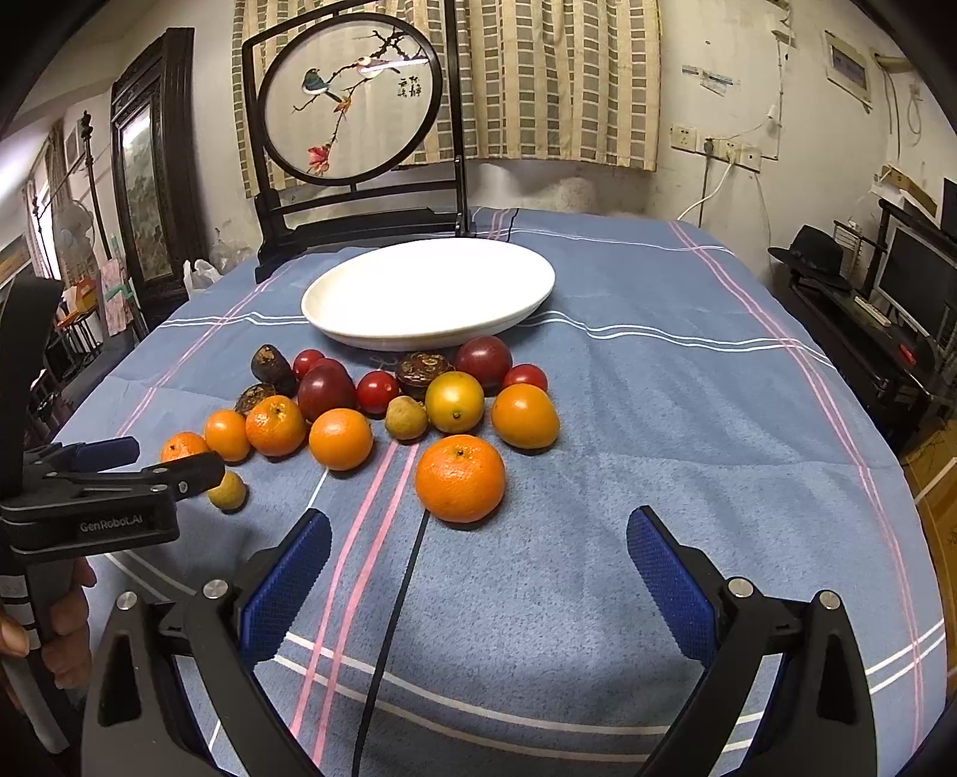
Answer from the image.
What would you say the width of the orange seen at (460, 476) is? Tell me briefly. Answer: Close to 4.3 cm.
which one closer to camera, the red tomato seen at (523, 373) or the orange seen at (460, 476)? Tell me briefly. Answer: the orange
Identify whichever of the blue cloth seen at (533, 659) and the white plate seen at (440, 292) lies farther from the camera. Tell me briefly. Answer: The white plate, I'd say.
